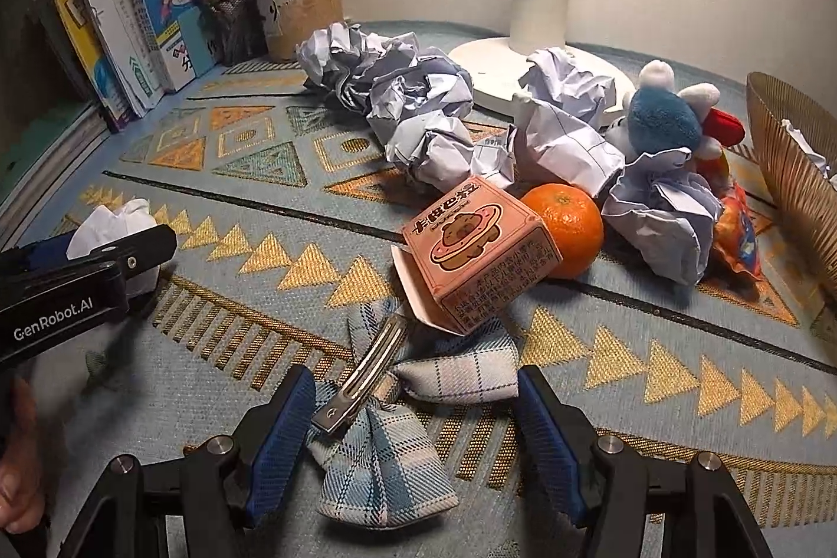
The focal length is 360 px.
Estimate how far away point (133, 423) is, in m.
0.121
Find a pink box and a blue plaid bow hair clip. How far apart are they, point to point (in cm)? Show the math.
Pink box: at (480, 246), depth ≈ 10.8 cm
Blue plaid bow hair clip: at (384, 475), depth ≈ 9.3 cm
Difference in the image plane ≈ 7.1 cm
Depth difference = 10.8 - 9.3 = 1.5 cm
Total distance = √(difference in the image plane² + depth difference²) = √(7.1² + 1.5²) = 7.3 cm
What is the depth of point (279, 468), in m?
0.080
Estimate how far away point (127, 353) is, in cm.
14.2
